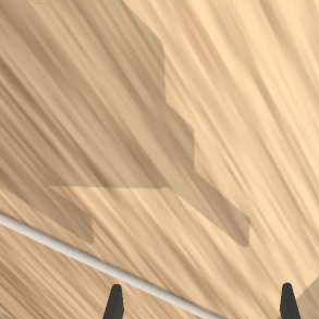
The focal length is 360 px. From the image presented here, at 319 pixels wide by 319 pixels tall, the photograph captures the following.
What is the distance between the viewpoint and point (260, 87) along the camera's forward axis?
0.114m

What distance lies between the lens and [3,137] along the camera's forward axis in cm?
13.6

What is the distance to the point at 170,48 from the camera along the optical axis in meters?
0.112

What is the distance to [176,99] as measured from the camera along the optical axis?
120 mm
